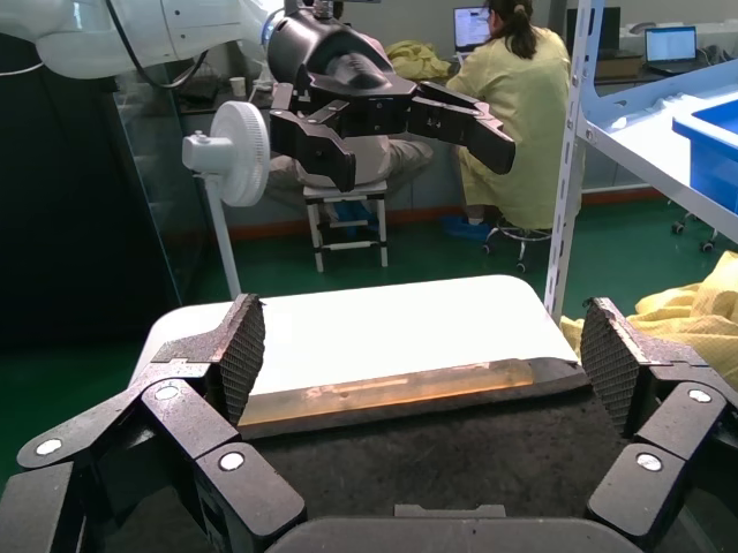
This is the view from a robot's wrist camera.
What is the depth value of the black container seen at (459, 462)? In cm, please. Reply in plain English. Measured from the camera, the black container seen at (459, 462) is 49.3 cm away.
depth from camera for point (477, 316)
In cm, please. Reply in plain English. In camera coordinates, point (477, 316) has a depth of 72.9 cm.
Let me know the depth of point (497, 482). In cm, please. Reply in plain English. In this image, the depth of point (497, 482) is roughly 47.2 cm.
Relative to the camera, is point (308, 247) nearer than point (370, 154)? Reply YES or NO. NO.
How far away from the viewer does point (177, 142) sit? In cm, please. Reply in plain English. Seen from the camera, point (177, 142) lies at a depth of 237.5 cm.
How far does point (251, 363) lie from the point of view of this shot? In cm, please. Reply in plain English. The depth of point (251, 363) is 13.9 cm.
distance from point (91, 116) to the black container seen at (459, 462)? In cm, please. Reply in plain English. The direct distance between point (91, 116) and the black container seen at (459, 462) works out to 159.4 cm.
